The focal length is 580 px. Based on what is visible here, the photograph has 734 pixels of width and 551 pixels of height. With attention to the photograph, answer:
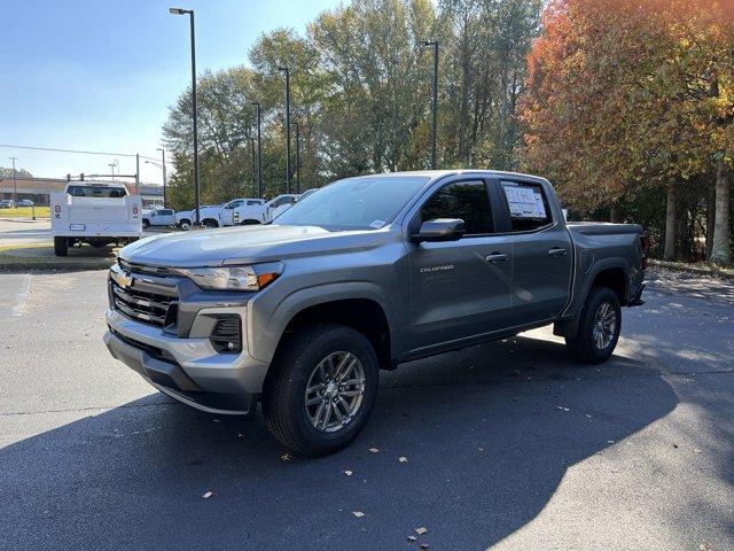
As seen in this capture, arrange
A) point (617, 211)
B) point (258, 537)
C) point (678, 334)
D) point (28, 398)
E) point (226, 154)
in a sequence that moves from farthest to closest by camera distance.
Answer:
1. point (226, 154)
2. point (617, 211)
3. point (678, 334)
4. point (28, 398)
5. point (258, 537)

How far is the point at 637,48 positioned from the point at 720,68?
1.84 meters

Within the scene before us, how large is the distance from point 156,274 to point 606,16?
45.0ft

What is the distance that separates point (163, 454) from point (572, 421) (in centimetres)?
304

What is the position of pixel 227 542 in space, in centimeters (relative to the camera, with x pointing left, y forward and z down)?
(69, 286, 132)

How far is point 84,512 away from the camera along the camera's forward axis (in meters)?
3.09

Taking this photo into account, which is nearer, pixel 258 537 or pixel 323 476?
pixel 258 537

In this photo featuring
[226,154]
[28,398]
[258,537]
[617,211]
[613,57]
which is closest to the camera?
[258,537]

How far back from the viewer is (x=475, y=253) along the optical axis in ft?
15.3

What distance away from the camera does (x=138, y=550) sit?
276 cm

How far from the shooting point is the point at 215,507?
125 inches

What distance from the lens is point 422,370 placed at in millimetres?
5891

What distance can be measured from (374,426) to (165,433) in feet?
5.01

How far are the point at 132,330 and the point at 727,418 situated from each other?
4578 mm

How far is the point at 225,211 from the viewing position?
33.5 m

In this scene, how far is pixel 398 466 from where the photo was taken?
372cm

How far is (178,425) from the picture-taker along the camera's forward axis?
4.32 m

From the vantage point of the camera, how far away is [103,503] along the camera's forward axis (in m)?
3.19

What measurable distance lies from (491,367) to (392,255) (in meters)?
2.49

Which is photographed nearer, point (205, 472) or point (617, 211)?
point (205, 472)

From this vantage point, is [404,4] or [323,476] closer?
[323,476]

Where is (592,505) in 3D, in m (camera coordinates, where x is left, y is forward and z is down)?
(-1.27, 3.26, 1.30)

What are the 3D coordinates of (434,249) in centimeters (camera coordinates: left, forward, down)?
(-50, 433, -19)
